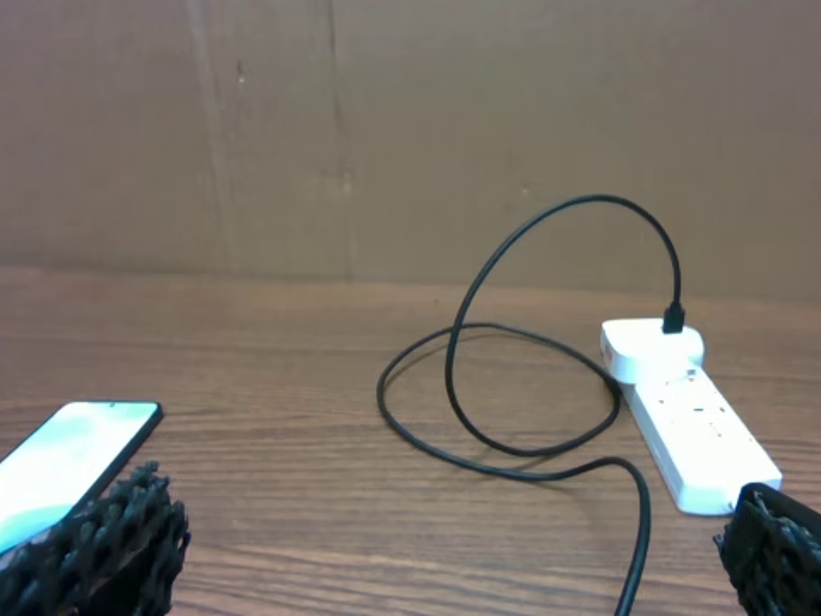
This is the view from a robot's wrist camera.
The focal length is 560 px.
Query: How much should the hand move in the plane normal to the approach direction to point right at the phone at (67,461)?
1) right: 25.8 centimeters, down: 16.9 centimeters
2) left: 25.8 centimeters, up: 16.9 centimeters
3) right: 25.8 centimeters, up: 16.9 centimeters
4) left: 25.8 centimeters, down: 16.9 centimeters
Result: 4
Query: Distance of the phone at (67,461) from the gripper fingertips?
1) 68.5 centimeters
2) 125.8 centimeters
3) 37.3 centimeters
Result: 3
